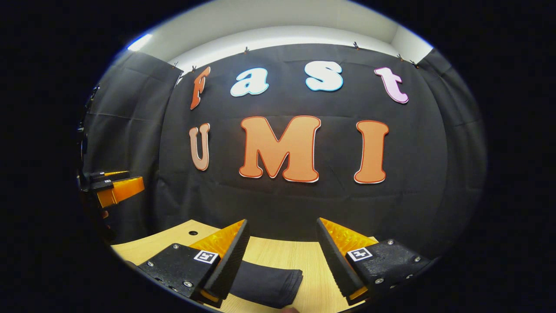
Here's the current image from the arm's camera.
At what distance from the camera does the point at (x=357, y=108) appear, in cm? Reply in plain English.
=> The point at (x=357, y=108) has a depth from the camera of 52.0 cm.
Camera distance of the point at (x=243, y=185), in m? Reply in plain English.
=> In camera coordinates, the point at (x=243, y=185) has a depth of 0.653 m.
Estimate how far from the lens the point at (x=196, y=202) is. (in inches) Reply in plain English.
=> The point at (x=196, y=202) sits 30.1 in from the camera.
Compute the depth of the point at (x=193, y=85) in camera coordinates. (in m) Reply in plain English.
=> The camera sees the point at (x=193, y=85) at a depth of 0.772 m.
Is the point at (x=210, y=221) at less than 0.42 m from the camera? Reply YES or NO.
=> NO
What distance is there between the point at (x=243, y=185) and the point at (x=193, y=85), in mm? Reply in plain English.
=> The segment joining the point at (x=243, y=185) and the point at (x=193, y=85) has a length of 930 mm.
